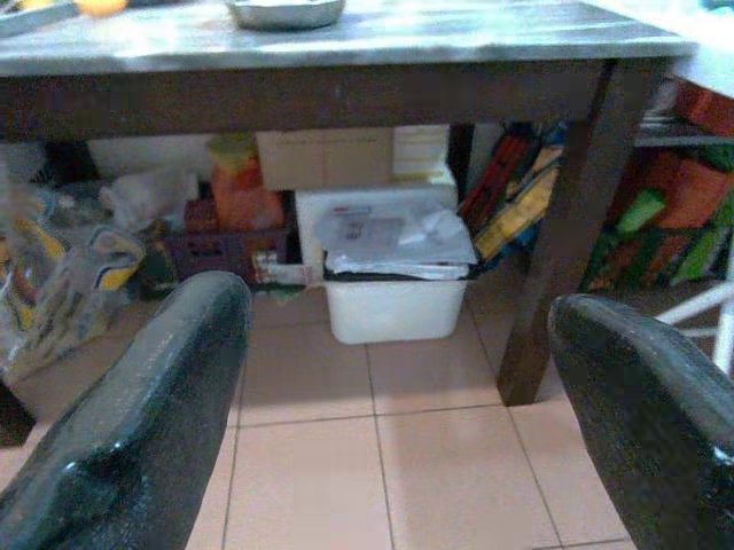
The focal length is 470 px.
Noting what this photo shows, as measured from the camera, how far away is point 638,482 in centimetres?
7.2

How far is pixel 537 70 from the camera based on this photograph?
20.81 inches

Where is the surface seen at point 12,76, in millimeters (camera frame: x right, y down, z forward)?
(-363, -200, 467)

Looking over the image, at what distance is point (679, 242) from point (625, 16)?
0.65 metres

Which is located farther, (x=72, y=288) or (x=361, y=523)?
(x=72, y=288)

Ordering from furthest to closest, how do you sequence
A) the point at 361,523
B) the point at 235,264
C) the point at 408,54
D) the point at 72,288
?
the point at 235,264 > the point at 72,288 > the point at 361,523 > the point at 408,54

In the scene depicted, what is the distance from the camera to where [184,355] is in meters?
0.07

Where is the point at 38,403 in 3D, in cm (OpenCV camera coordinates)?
(-70.2, 27.6, 97.2)

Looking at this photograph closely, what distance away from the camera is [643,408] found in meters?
0.07

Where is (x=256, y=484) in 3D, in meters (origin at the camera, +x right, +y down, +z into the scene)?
(-0.212, 0.390, 0.853)

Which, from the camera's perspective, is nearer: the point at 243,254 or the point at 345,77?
the point at 345,77

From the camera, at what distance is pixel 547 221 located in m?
0.73

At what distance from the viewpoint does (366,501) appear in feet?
2.72

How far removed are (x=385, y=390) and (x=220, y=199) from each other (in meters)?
0.59

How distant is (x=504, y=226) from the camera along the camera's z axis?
3.459ft

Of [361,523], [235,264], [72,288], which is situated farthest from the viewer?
[235,264]

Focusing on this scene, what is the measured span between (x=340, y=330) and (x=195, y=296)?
99.9cm

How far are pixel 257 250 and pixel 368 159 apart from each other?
0.37 m

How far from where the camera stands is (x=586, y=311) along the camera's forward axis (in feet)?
0.29

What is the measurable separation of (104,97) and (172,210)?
2.325 ft

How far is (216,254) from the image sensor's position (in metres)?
1.17

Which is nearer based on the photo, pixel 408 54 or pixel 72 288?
pixel 408 54

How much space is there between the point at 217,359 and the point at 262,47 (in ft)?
1.53
